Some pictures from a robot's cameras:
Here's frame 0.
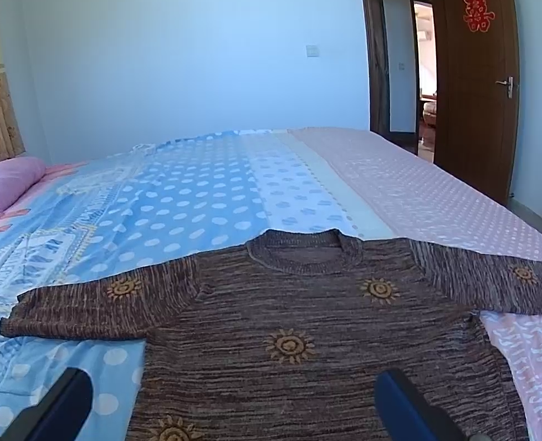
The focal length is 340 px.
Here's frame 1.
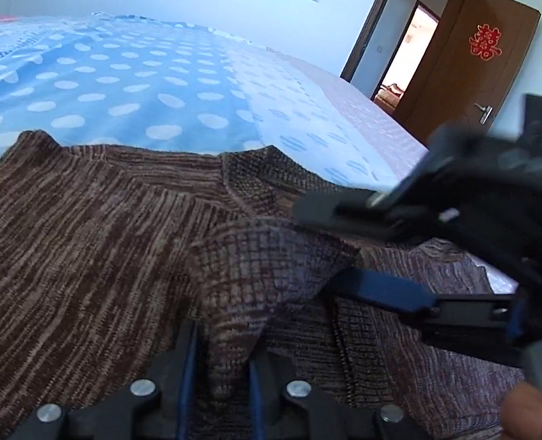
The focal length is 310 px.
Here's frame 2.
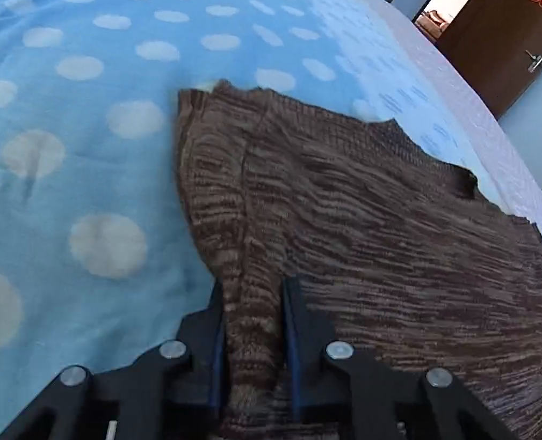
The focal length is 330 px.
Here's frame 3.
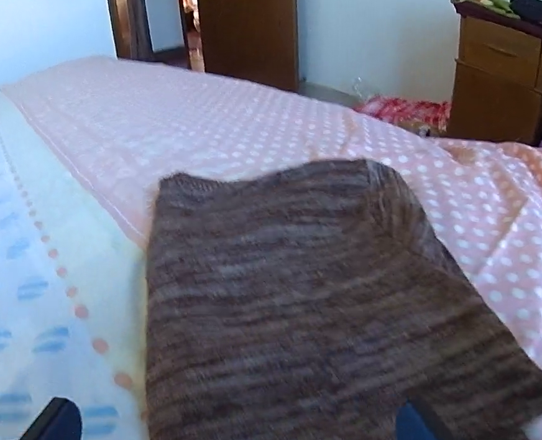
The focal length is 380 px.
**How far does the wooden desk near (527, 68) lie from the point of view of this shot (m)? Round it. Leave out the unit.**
0.9

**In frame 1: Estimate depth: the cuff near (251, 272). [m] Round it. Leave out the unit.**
0.1

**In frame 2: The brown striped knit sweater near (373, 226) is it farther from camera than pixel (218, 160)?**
Yes

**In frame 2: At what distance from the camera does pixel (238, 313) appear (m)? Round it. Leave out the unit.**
0.1

